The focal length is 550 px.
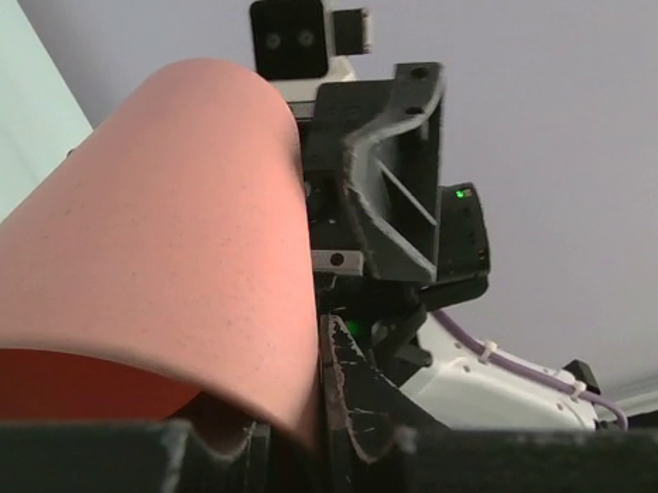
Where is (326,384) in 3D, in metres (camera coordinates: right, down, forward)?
(0.000, 0.024, 0.096)

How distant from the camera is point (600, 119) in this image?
0.672m

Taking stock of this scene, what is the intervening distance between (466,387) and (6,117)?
509 millimetres

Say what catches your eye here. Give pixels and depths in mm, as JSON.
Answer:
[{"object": "cup wall", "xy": [164, 245], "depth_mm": 92}]

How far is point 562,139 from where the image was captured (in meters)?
0.685

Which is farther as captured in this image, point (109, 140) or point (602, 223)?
point (602, 223)

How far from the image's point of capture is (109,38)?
69.5 cm

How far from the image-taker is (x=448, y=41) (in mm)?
658

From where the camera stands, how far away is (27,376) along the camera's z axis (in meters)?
0.120

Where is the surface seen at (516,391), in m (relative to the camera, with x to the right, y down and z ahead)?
(0.133, 0.104, 0.395)

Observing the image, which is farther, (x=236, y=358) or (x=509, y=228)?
(x=509, y=228)

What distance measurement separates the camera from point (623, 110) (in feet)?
2.183

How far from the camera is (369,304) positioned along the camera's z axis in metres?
0.345

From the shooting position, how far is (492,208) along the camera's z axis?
2.399 ft

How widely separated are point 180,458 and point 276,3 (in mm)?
284

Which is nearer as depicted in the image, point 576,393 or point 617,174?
point 576,393

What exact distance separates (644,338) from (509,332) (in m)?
0.182

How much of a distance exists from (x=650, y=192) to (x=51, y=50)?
782 millimetres
